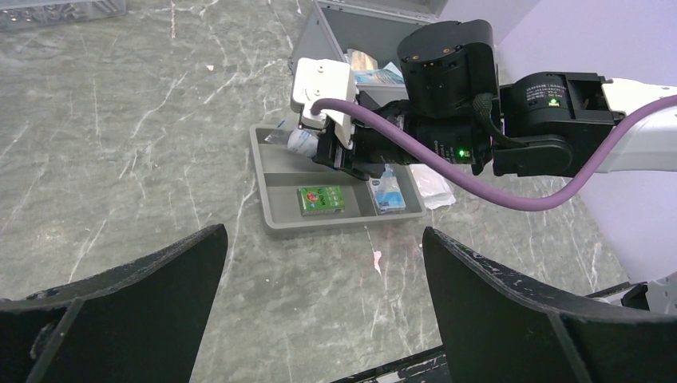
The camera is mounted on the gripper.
Question: What is the lateral distance, with direction, from the gripper tips to the green box seen at x=322, y=199, in centimetres? Number only. Use signs: + is left.
Answer: 1.4

Question: What's the distance from my viewpoint to the green box seen at x=322, y=199, in centimetres? Number only.
Answer: 44.1

